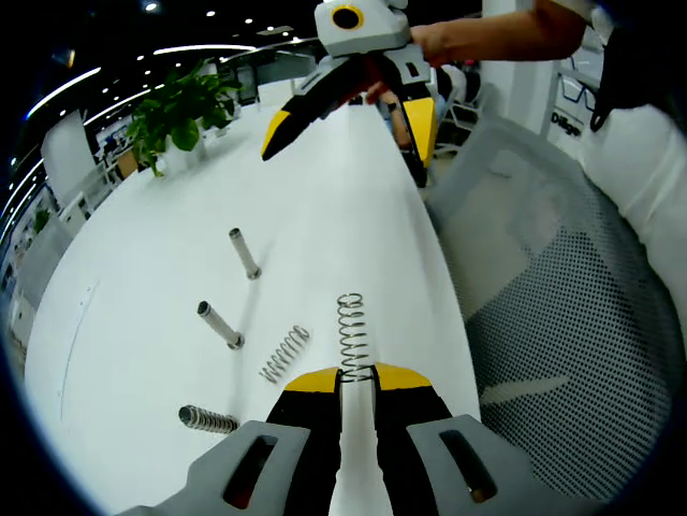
Prompt: Any idea how far the spot at pixel <411, 371> is from the spot at pixel <349, 273>? Answer in m. Use a full sentence.
Response: Between the spot at pixel <411, 371> and the spot at pixel <349, 273>, the distance is 0.147 m.

Prompt: How far from the camera would you say the spot at pixel <170, 189> is? Answer in m. Use a full sentence.
Response: From the look of it, the spot at pixel <170, 189> is 0.411 m from the camera.

Prompt: What's the range from the camera to the spot at pixel <436, 86>? Answer in m. Use a full sentence.
Response: The scene depth at the spot at pixel <436, 86> is 0.123 m.

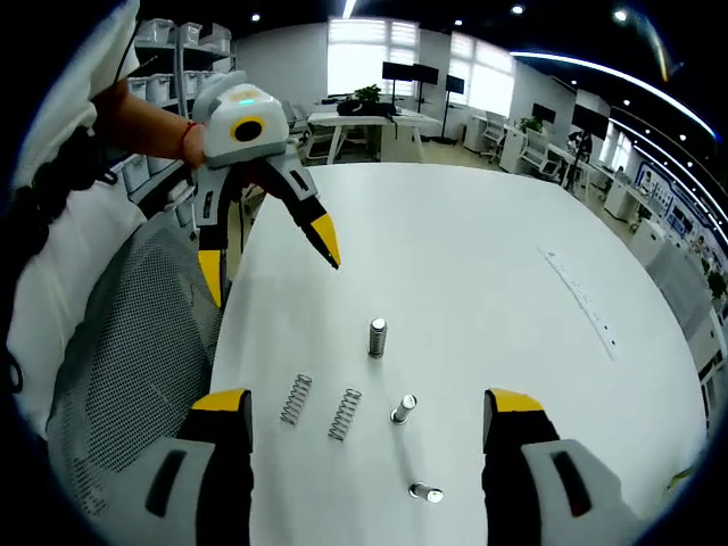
Prompt: Any idea how far the spot at pixel <357, 274> is from the spot at pixel <295, 107>? Answer in m. Use a full sentence.
Response: Between the spot at pixel <357, 274> and the spot at pixel <295, 107>, the distance is 2.821 m.

Prompt: How far from the camera would you say the spot at pixel <357, 274> is? Answer in m. Use a full sentence.
Response: From the look of it, the spot at pixel <357, 274> is 0.347 m from the camera.

Prompt: What's the range from the camera to the spot at pixel <295, 107>? Answer in m. Use a full sentence.
Response: The scene depth at the spot at pixel <295, 107> is 2.148 m.

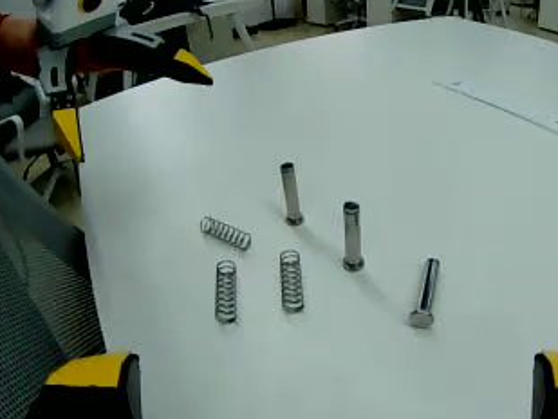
Prompt: Any idea how far the spot at pixel <369, 93> is from the spot at pixel <450, 259>? Answer in m. Use a full sentence.
Response: Between the spot at pixel <369, 93> and the spot at pixel <450, 259>, the distance is 0.383 m.

Prompt: How far from the camera would you say the spot at pixel <93, 168> is? Answer in m. Use a full sentence.
Response: From the look of it, the spot at pixel <93, 168> is 0.505 m from the camera.

Prompt: What's the range from the camera to the spot at pixel <369, 93>? Answer in m. Use a full sentence.
Response: The scene depth at the spot at pixel <369, 93> is 0.591 m.

